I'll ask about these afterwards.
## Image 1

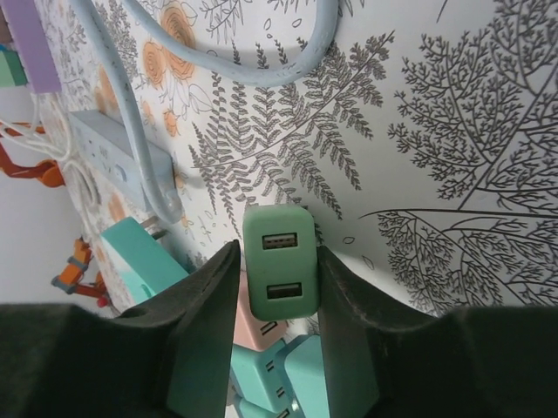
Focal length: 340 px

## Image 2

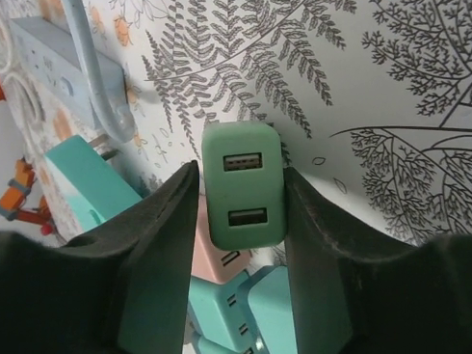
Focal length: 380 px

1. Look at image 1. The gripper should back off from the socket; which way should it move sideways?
right
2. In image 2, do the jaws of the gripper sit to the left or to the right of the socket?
right
